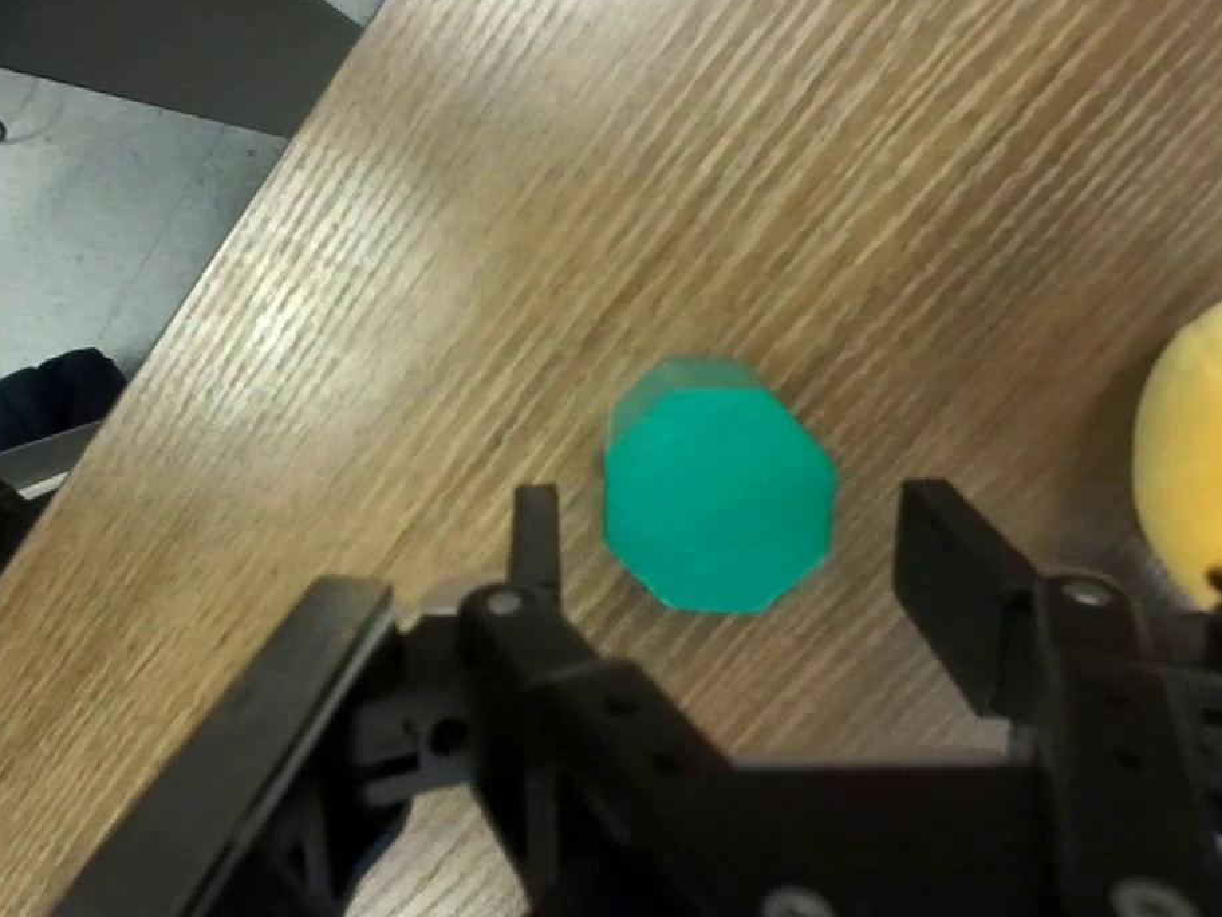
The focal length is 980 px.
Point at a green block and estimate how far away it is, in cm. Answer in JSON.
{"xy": [718, 496], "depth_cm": 16.6}
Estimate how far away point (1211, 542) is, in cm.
14.8
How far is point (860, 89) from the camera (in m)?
0.185
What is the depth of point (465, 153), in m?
0.193
